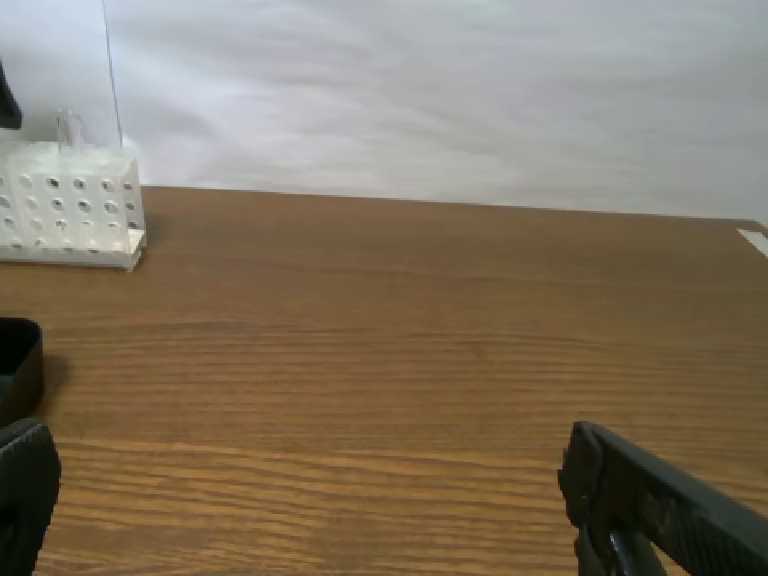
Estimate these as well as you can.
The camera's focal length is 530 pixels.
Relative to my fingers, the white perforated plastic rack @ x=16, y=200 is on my left.
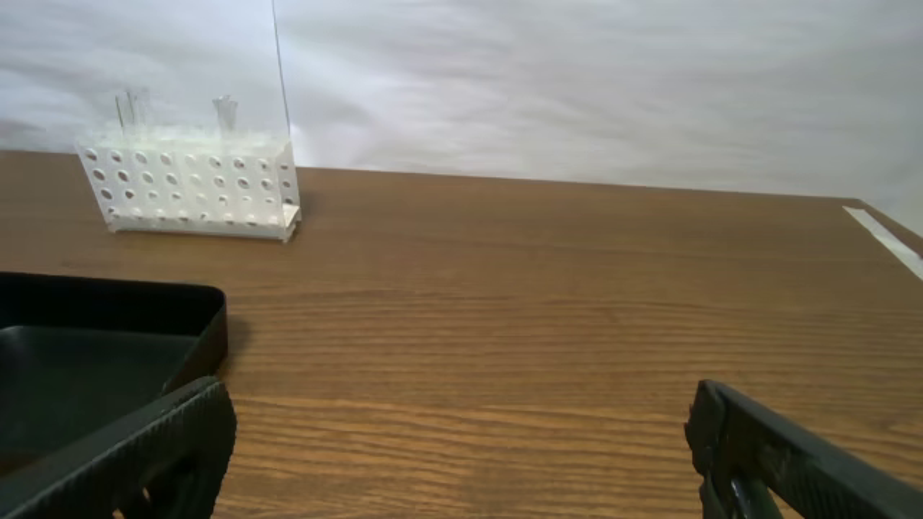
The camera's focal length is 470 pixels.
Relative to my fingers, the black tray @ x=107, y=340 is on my left.
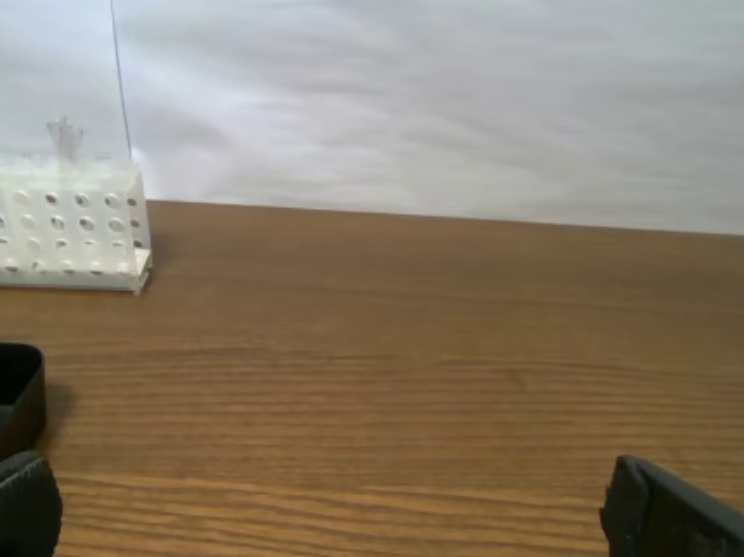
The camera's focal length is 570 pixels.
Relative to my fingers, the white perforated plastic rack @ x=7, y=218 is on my left.
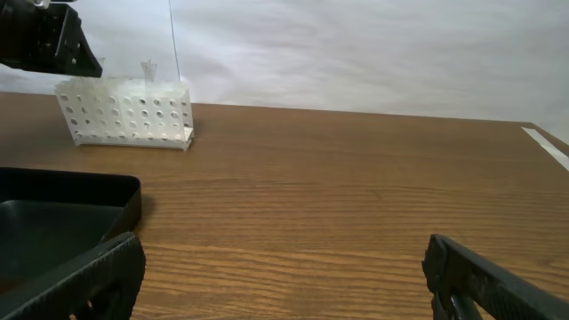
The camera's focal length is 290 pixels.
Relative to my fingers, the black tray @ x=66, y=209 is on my left.
